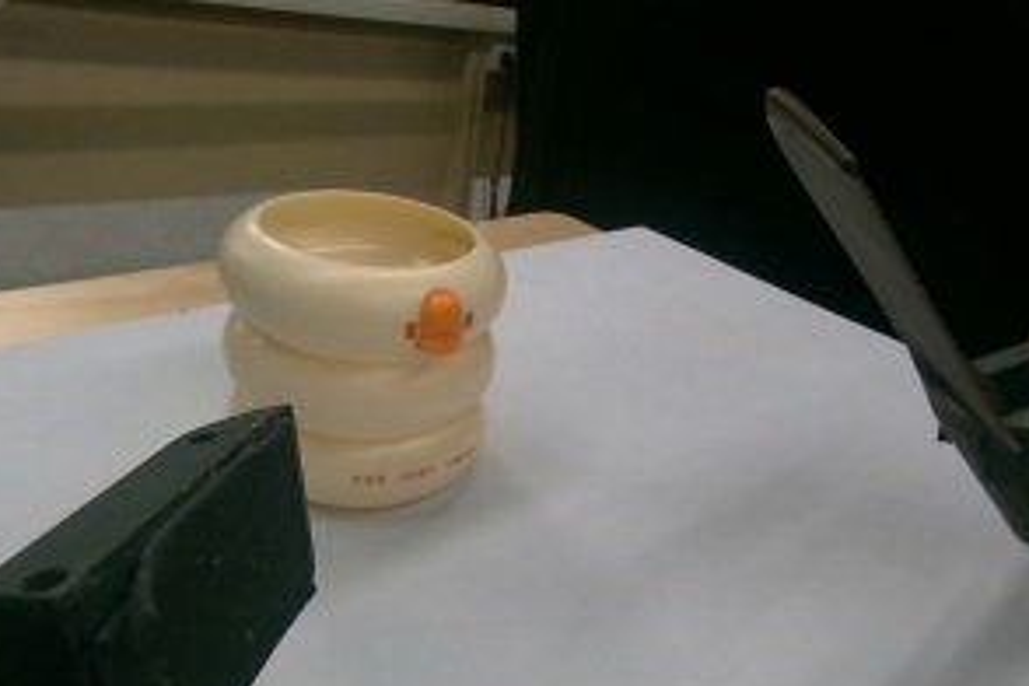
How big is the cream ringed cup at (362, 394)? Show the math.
Actual size ≈ 12.9 cm
Opposite edges: (362, 194), (362, 509)
Apparent size = 509 - 194 = 315 px
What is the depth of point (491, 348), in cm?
30.8
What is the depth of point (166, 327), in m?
0.390
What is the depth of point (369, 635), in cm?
25.3
